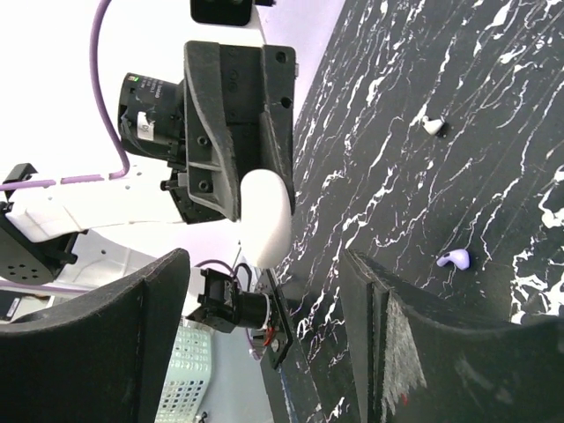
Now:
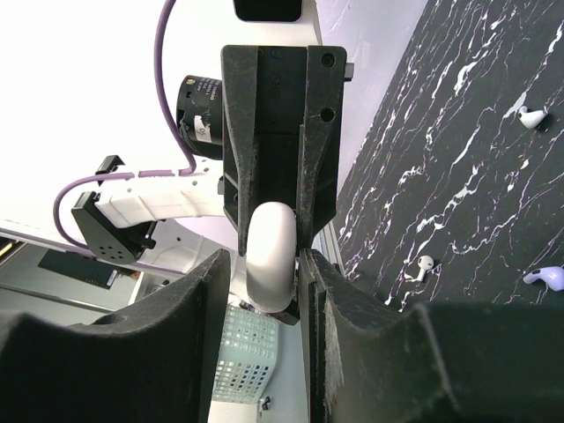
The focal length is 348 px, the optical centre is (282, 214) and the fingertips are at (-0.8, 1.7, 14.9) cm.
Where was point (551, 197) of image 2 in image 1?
[452, 192]
